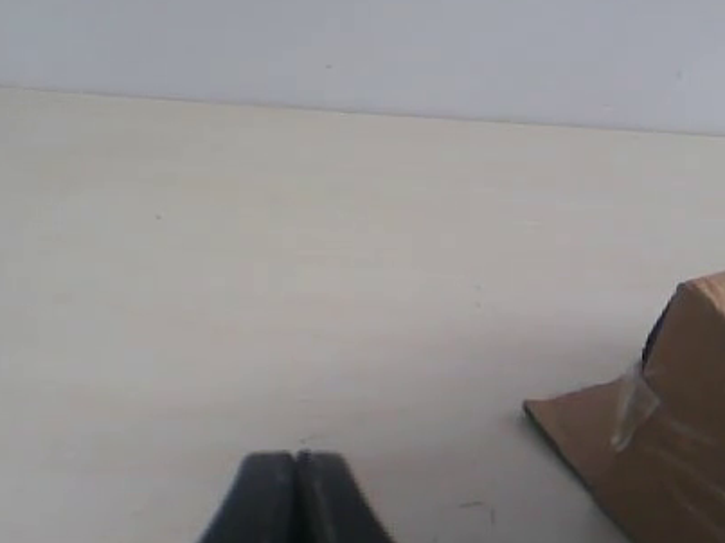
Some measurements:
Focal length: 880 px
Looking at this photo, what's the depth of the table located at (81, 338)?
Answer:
16.2 inches
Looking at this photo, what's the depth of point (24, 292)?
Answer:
17.2 inches
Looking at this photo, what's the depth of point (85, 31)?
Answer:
24.5 inches
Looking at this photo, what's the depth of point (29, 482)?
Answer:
13.2 inches
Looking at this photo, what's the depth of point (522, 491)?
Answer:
14.1 inches
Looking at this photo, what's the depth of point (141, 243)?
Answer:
19.1 inches
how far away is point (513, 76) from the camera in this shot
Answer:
25.9 inches
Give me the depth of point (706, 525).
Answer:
12.0 inches
